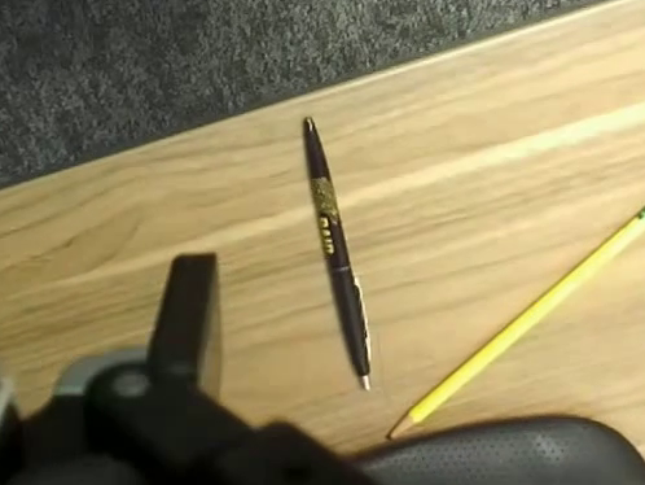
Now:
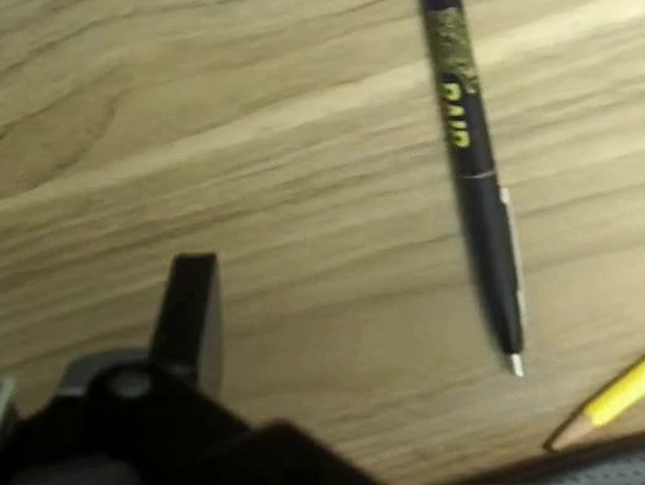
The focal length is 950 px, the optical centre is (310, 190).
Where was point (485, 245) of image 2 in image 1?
[346, 310]
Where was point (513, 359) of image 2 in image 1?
[364, 380]
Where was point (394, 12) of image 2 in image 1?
[294, 178]
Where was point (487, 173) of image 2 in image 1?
[346, 268]
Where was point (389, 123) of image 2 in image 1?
[291, 239]
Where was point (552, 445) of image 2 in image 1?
[391, 436]
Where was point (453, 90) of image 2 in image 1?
[325, 221]
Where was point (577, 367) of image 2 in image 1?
[403, 386]
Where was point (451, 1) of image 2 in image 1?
[323, 173]
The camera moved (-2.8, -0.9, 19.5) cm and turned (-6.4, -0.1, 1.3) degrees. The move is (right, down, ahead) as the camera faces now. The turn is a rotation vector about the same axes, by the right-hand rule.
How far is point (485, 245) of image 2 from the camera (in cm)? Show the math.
Match in image 1: (346, 310)
Lens distortion: small
Corrected for the turn = (346, 310) rotated by (6.4, 0.1, -1.3) degrees = (349, 202)
Disparity in x = 349 - 485 = -136 px
Pixels from centre = 349 - 310 = 39 px
Depth = (focal length * move right - pixels from centre * move ahead) / disparity = (950 * (-2.8) - 39 * 19.5) / (-136) = (-2660 - 760.5) / (-136) = -3420.5 / (-136) = 25.2 cm
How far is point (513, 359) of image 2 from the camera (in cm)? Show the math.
Match in image 1: (364, 380)
Lens distortion: small
Corrected for the turn = (364, 380) rotated by (6.4, 0.1, -1.3) degrees = (368, 270)
Disparity in x = 368 - 513 = -145 px
Pixels from centre = 368 - 310 = 58 px
Depth = (focal length * move right - pixels from centre * move ahead) / disparity = (950 * (-2.8) - 58 * 19.5) / (-145) = (-2660 - 1131) / (-145) = -3791 / (-145) = 26.1 cm
